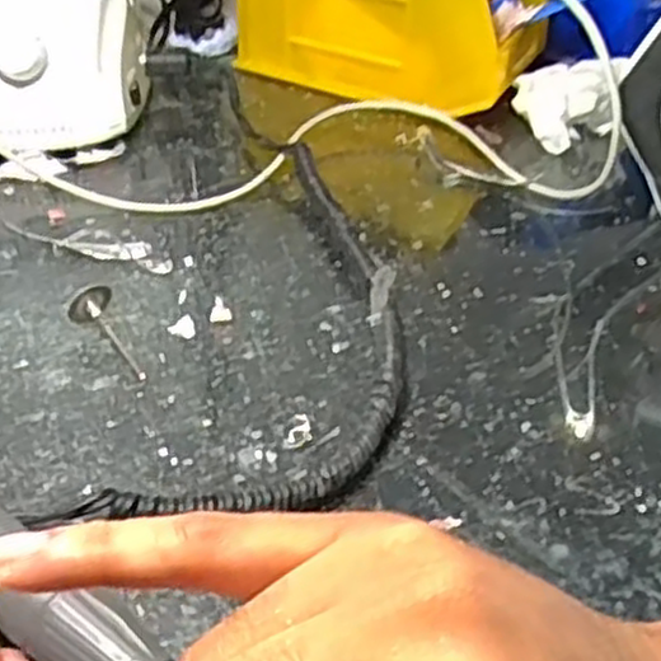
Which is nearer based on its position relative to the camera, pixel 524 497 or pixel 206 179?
pixel 524 497

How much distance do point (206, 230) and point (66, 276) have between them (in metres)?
0.074

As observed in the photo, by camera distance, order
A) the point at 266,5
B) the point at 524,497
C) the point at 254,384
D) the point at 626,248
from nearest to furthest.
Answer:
the point at 524,497
the point at 254,384
the point at 626,248
the point at 266,5

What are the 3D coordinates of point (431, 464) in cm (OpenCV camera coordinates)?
(3.8, 5.0, 35.5)

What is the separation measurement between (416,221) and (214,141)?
13.3cm

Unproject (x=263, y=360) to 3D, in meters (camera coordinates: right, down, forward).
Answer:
(-0.028, 0.013, 0.399)

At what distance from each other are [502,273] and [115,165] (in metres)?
0.215

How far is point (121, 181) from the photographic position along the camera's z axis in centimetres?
50.8

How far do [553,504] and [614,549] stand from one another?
2.7cm

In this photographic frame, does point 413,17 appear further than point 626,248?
Yes

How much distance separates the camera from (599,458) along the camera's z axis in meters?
0.362

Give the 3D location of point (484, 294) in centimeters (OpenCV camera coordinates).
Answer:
(7.1, -1.6, 44.5)

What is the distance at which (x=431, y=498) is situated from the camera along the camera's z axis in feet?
1.122

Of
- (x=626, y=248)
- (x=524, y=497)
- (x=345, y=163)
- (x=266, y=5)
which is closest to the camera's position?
(x=524, y=497)

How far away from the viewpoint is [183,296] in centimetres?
42.9

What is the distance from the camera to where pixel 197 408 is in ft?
1.222

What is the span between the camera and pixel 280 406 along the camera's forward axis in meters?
0.375

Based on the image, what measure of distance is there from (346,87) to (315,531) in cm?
44.6

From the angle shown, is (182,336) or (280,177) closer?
(182,336)

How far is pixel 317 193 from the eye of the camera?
0.487 metres

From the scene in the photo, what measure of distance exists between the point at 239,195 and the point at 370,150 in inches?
3.72

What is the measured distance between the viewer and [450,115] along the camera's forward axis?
0.571m

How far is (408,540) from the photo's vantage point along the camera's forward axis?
0.182 m
